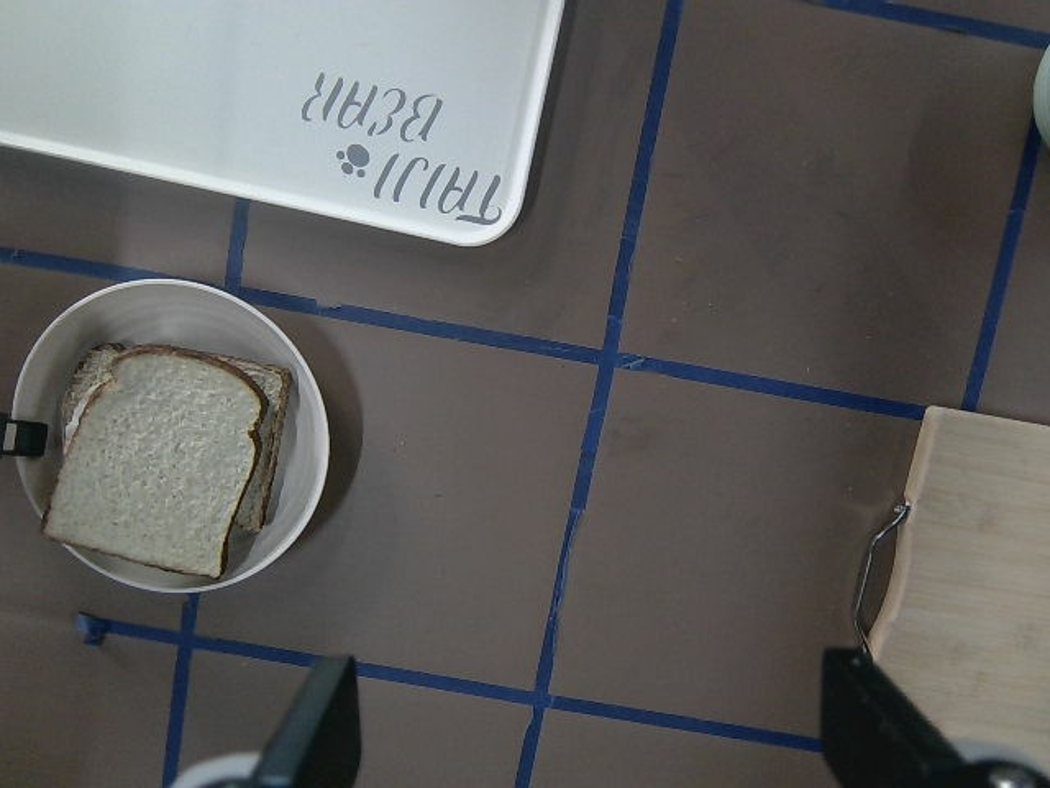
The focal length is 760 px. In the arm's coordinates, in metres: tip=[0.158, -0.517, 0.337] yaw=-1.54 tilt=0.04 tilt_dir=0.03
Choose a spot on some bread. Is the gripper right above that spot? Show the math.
Bread: at (161, 455)
Going straight down, the gripper lands at: (548, 445)
Offset right in the picture ≈ -0.236 m
Offset up in the picture ≈ 0.005 m
Picture right, in the arm's axes = (cos(yaw), sin(yaw)) = (cos(-1.54), sin(-1.54)) = (0.031, -1.000)
Picture up, in the arm's axes = (-sin(yaw), cos(yaw)) = (1.000, 0.031)
Move = offset right × picture right + offset up × picture up = -0.236 × (0.031, -1.000) + 0.005 × (1.000, 0.031) = (-0.002, 0.236) m
New position = tip + move = (0.158, -0.517) + (-0.002, 0.236) = (0.156, -0.281) m
Distance to move = √((-0.002)² + 0.236²) = 0.236 m
Lined up (within 0.02 m)? 0.236 ≥ 0.02, so no
